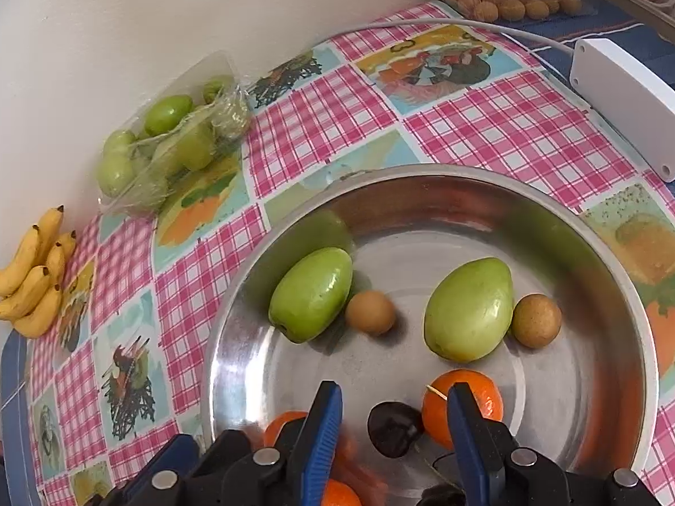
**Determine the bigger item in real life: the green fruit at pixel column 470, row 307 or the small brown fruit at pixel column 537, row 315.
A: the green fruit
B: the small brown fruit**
A

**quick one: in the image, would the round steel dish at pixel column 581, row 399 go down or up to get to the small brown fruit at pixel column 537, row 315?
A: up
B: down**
A

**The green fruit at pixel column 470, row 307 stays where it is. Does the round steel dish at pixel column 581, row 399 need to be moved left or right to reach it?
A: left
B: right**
A

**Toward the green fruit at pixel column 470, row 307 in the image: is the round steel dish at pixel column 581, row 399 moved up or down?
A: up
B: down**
A

